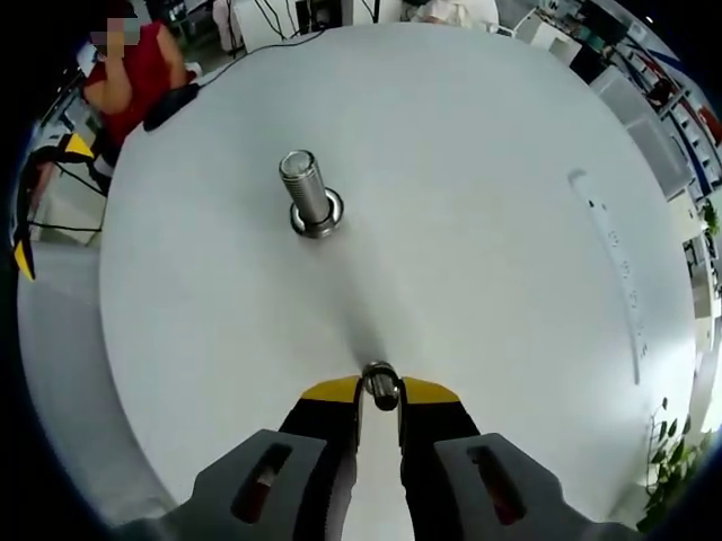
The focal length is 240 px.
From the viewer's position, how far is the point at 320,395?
8.4cm

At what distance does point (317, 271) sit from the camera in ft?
0.521

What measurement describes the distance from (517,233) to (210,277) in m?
0.248

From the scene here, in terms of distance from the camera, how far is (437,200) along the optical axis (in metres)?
0.172

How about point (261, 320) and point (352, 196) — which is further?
point (352, 196)

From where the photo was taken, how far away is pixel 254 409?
0.137 meters

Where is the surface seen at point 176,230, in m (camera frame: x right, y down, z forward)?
(-0.177, -0.041, 0.165)

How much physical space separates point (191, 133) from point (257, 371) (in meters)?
0.284

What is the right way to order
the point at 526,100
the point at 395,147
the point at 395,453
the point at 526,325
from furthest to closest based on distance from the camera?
the point at 526,100, the point at 395,147, the point at 526,325, the point at 395,453

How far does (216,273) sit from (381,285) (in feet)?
0.414

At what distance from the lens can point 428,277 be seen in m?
0.159

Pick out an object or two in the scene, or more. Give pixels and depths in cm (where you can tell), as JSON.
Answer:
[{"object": "small silver upright bolt", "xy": [381, 380]}, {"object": "large silver upright bolt", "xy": [307, 194], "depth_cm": 11.6}]

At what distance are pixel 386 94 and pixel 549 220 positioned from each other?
0.209 meters

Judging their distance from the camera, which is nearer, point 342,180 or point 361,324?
point 361,324

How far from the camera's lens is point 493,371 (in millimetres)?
146

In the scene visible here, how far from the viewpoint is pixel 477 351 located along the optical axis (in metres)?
0.149

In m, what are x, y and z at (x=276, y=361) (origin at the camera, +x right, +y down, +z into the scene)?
(-0.062, 0.058, 0.145)

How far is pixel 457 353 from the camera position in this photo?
149 millimetres
